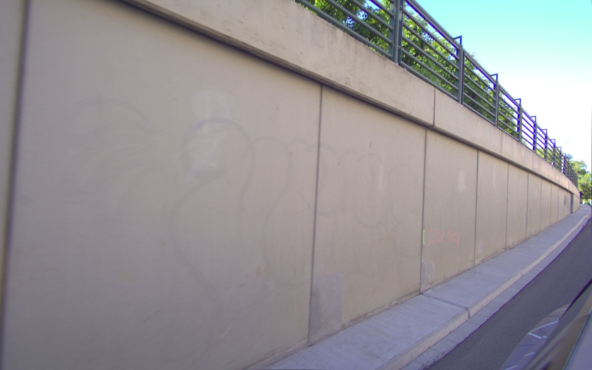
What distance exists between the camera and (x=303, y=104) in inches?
103

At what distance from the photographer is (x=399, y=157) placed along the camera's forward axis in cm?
360

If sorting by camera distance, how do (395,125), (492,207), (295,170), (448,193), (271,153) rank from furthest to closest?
1. (492,207)
2. (448,193)
3. (395,125)
4. (295,170)
5. (271,153)

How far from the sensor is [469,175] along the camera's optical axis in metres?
5.05

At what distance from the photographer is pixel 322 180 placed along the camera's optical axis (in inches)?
110

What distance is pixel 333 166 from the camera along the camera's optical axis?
9.40 ft

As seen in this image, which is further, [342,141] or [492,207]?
[492,207]

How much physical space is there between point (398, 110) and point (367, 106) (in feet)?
1.71

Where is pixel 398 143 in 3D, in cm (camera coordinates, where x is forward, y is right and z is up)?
(359, 125, 43)

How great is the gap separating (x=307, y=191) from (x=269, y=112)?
0.73 meters

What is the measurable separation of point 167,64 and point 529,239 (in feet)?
29.9

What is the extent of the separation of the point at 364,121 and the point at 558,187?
40.7 feet

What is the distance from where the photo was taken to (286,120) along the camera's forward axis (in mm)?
2499

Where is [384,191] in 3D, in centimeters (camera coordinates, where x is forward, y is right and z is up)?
(340, 102, -11)

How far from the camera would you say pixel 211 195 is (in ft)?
6.79

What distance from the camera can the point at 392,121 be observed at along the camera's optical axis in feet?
11.6

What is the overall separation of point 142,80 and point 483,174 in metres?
5.70

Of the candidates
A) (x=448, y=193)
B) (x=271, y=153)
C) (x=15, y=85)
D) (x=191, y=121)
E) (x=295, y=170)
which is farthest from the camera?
(x=448, y=193)

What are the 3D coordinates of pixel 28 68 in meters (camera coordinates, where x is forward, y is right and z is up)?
(1.46, -1.26, 0.52)

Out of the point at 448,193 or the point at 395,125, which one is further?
the point at 448,193

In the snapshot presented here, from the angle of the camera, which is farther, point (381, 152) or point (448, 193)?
point (448, 193)

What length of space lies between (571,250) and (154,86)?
9164 millimetres

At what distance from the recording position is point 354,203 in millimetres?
3070
